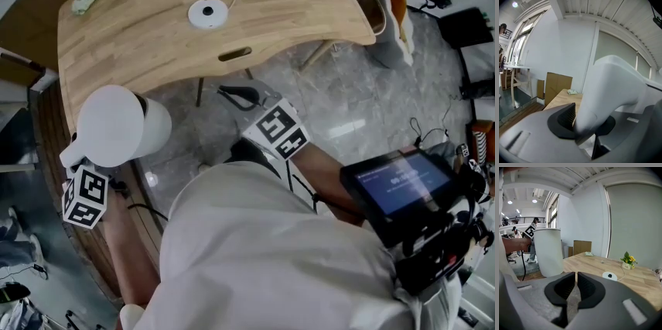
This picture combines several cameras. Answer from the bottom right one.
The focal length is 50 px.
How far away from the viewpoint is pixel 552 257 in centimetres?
18.0

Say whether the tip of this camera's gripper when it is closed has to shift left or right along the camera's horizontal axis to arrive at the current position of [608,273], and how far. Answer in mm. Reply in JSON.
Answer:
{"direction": "right", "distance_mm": 302}

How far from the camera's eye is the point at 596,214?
0.929 m

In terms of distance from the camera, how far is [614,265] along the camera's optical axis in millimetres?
589

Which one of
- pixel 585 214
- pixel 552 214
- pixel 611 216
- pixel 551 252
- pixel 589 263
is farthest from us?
pixel 552 214

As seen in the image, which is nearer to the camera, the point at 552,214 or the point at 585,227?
the point at 585,227

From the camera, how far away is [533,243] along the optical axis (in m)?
0.186

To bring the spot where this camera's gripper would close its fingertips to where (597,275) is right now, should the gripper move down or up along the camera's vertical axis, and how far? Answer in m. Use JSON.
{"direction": "down", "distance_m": 0.211}

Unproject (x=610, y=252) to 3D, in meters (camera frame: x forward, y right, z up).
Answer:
(1.007, 0.673, -0.083)

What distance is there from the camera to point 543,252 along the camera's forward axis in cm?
16.0

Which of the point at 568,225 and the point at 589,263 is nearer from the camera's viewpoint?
the point at 589,263

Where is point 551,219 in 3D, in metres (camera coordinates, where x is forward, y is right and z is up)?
(3.600, -2.628, 2.726)

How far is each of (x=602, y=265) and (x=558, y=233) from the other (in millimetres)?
633

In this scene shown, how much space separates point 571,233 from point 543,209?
6895 millimetres

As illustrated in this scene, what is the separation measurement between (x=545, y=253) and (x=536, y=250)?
0.151ft

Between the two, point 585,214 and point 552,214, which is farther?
point 552,214

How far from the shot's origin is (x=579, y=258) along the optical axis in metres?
0.816

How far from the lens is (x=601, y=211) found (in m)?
0.843

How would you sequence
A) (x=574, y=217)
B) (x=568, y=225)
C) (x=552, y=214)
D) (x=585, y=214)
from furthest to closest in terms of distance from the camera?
(x=552, y=214), (x=568, y=225), (x=574, y=217), (x=585, y=214)

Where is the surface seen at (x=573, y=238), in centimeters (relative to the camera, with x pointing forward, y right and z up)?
(151.5, -20.7, 32.3)

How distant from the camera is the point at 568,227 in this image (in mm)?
1629

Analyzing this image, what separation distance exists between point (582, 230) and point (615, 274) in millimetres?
1184

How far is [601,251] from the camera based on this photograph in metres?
0.998

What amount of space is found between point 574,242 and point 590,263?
0.991 m

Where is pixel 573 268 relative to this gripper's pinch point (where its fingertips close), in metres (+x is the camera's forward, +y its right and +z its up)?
(0.431, -0.065, -0.178)

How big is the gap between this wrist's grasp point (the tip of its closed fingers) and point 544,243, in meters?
0.148

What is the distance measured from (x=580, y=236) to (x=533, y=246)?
1.208 meters
